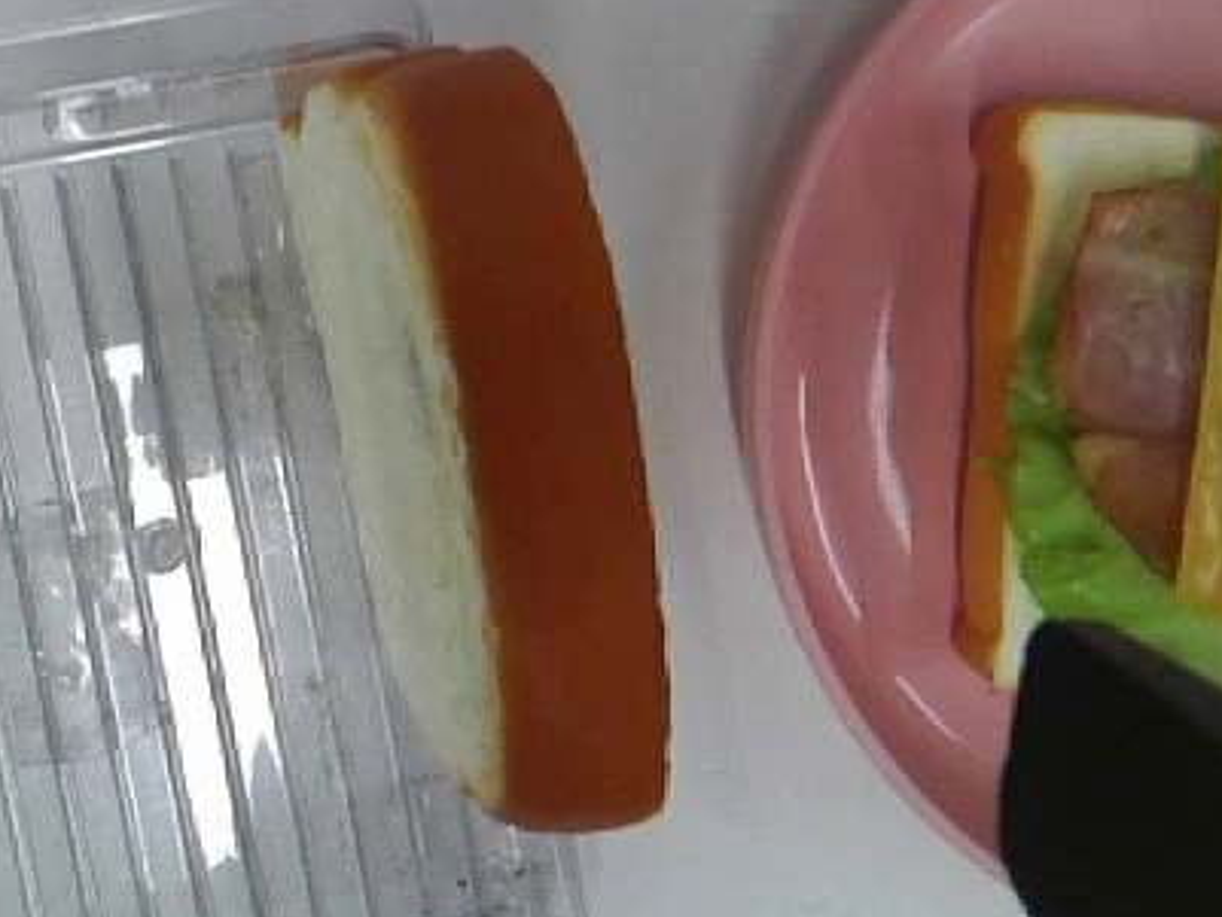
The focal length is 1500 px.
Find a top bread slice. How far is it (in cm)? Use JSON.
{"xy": [470, 440], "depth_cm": 15.7}
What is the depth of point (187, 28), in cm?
28.9
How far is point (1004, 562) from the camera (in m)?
0.28
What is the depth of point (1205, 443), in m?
0.27
